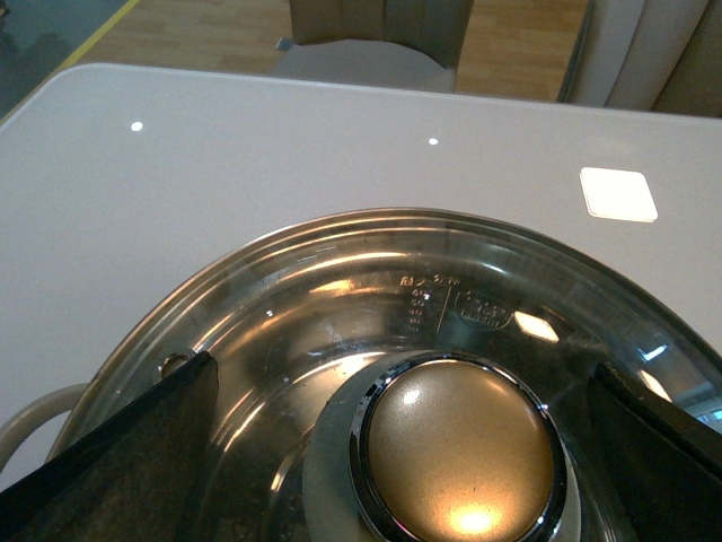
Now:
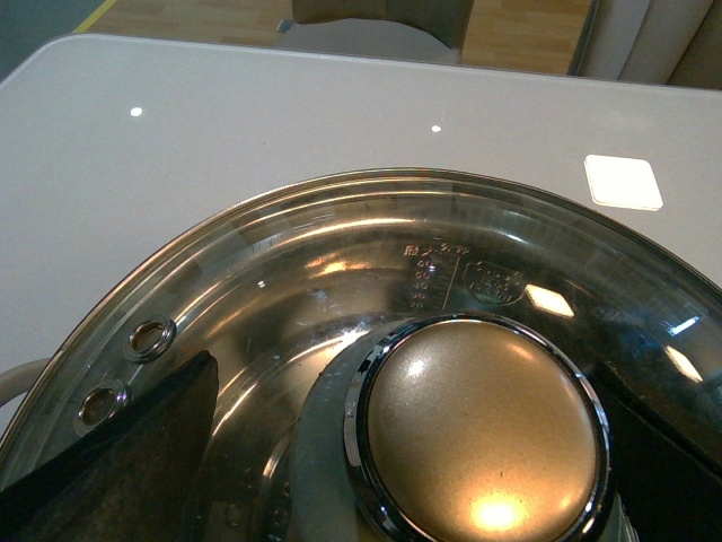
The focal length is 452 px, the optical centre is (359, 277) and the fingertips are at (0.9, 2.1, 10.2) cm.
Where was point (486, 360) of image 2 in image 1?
[465, 396]
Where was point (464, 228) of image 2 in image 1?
[455, 262]
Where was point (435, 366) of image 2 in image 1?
[423, 400]
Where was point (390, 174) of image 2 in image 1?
[388, 213]
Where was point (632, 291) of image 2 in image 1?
[608, 321]
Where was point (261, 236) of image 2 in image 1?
[270, 271]
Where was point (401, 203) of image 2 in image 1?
[397, 239]
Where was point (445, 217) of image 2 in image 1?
[438, 251]
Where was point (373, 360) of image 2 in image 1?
[373, 394]
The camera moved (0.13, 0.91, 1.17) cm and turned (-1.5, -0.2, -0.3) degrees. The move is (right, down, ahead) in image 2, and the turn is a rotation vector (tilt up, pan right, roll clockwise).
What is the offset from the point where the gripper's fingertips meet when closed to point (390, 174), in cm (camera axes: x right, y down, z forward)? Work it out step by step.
Match in image 1: (388, 213)
Lens distortion: small
Corrected for the turn = (388, 213) rotated by (1.5, 0.2, 0.3) degrees = (390, 201)
Shift in y = 201 - 174 = 27 px
Pixels from centre = 201 - 277 = -76 px
Depth = (focal length * move down - pixels from centre * move ahead) / shift = (452 * 0.91 - (-76) * 1.17) / 27 = (411.32 - (-88.92)) / 27 = 500.24 / 27 = 18.5 cm
Right of the camera = (x - centre x) * depth / focal length = (390 - 359) * 18.5 / 452 = 1.3 cm
Down from the camera = (y - centre y) * depth / focal length = (174 - 277) * 18.5 / 452 = -4.2 cm
Offset = (right, down, depth) - fingertips = (1.3, -4.2, 18.5) - (0.9, 2.1, 10.2) = (0.4, -6.3, 8.3) cm
Between the fingers? no
